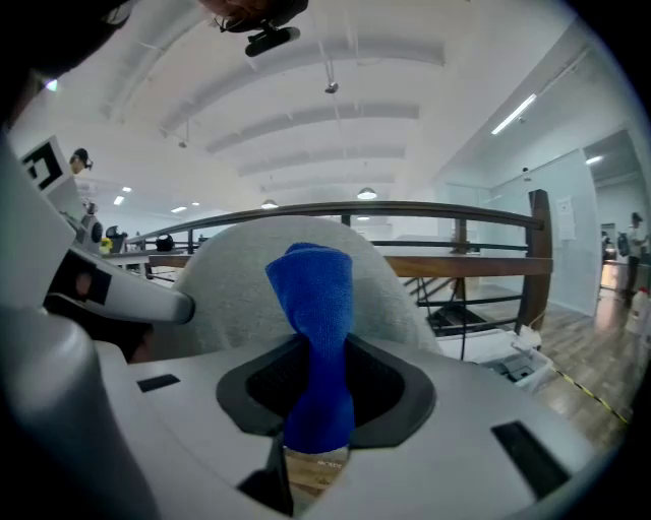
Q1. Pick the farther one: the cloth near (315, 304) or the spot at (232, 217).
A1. the spot at (232, 217)

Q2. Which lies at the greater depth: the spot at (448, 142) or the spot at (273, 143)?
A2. the spot at (273, 143)

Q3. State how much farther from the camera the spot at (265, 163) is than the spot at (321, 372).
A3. approx. 4.24 metres

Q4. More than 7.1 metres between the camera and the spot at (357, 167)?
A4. no

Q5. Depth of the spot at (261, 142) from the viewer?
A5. approx. 3.37 metres

